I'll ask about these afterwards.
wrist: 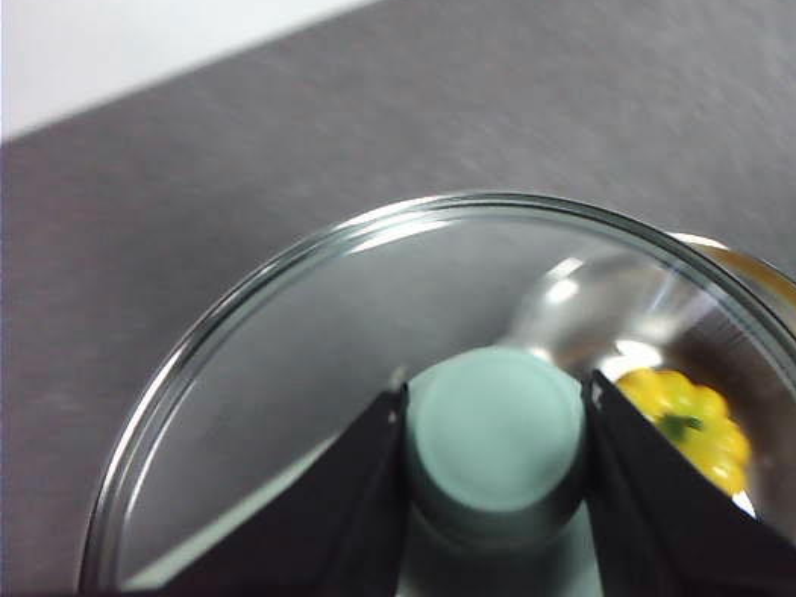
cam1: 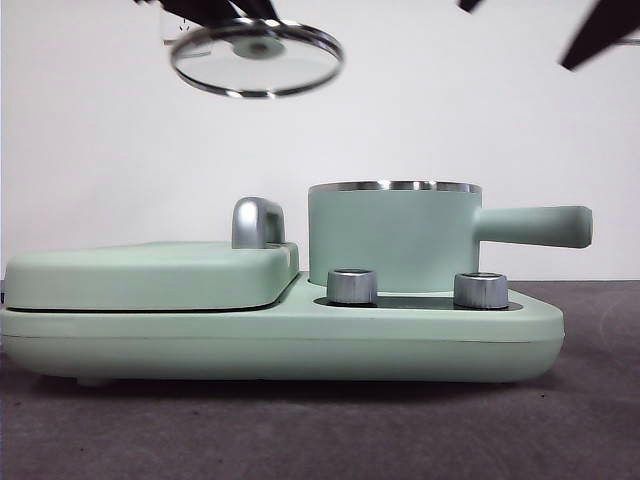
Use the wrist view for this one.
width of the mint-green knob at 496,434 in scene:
3 centimetres
